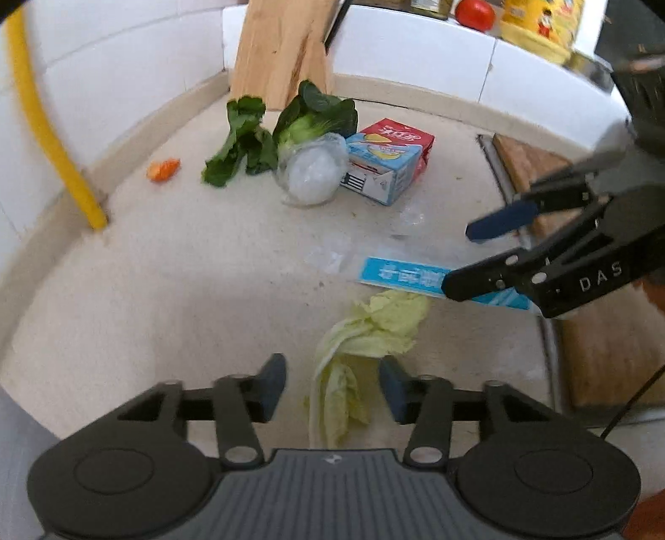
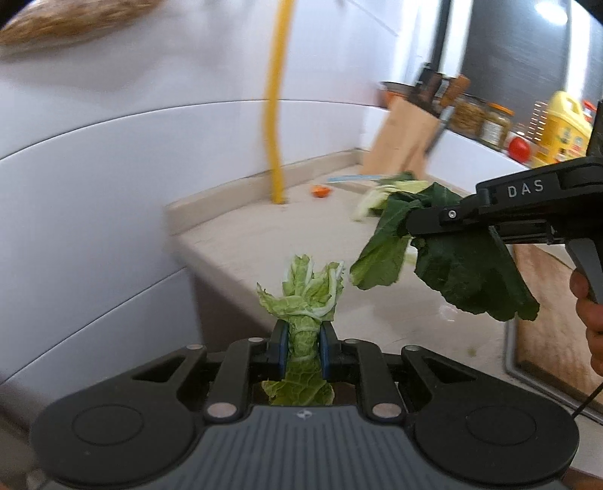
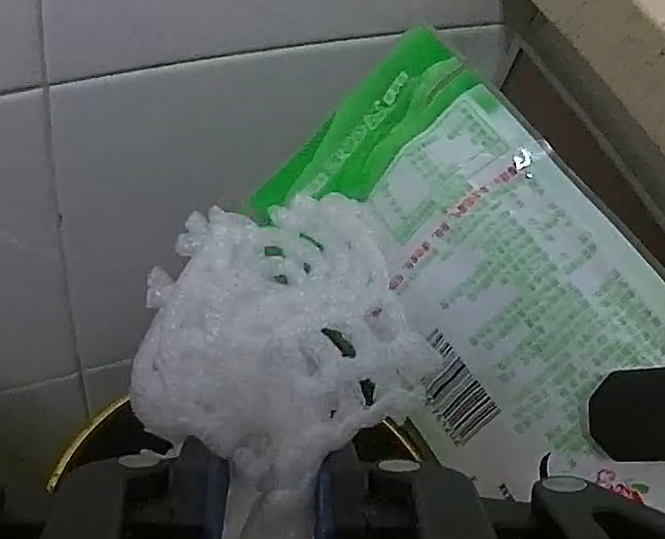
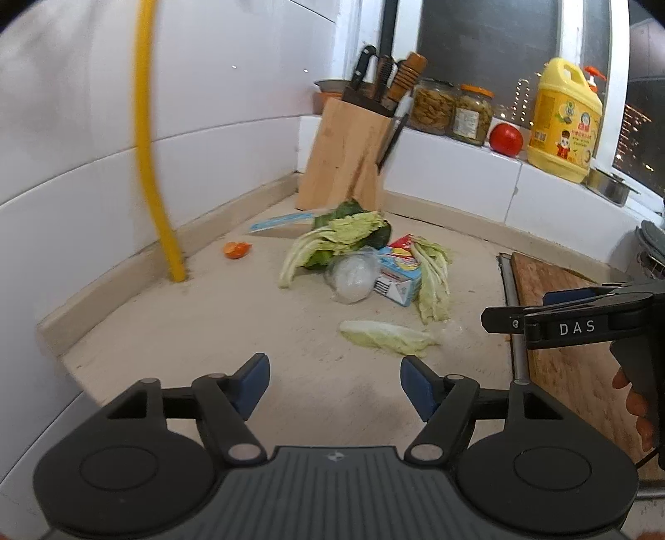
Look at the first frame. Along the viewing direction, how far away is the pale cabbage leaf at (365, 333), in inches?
about 6.4 inches
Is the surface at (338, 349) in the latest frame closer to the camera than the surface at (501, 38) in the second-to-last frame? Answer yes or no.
yes
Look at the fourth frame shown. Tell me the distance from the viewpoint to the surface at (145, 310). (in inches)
about 11.9 inches
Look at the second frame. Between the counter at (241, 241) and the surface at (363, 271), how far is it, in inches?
about 7.6 inches
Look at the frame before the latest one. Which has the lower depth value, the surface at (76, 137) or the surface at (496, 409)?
the surface at (496, 409)
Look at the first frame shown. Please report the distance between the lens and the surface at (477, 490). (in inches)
about 1.7 inches
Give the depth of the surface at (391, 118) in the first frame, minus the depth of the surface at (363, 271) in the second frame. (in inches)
8.2 inches
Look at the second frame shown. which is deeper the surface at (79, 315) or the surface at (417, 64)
the surface at (417, 64)
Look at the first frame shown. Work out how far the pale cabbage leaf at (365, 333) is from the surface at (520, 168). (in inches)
about 12.4 inches
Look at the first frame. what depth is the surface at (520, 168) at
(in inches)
about 12.7 inches
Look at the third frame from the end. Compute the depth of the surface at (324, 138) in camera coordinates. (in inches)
about 22.2 inches
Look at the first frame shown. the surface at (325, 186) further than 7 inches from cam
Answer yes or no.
yes
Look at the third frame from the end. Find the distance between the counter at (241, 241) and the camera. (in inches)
about 14.1 inches
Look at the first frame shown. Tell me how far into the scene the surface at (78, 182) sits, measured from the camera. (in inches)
about 8.0 inches
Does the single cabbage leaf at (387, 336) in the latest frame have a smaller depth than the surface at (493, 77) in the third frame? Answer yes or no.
yes
